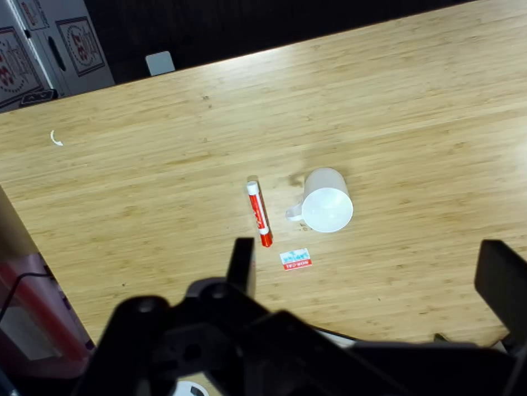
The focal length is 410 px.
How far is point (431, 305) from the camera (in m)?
0.771
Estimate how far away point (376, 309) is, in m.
0.785
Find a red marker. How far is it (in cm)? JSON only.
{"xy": [254, 189], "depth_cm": 64.7}
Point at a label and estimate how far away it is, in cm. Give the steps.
Position in the image: (295, 258)
Edges: (282, 262), (309, 256)
Apparent span = √((309 - 282)² + (262 - 256)²) = 28 px
Physical span ≈ 5.0 cm
Depth = focal length × physical span / apparent span = 410 × 5.0 / 28 = 73.2 cm
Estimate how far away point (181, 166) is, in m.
0.648
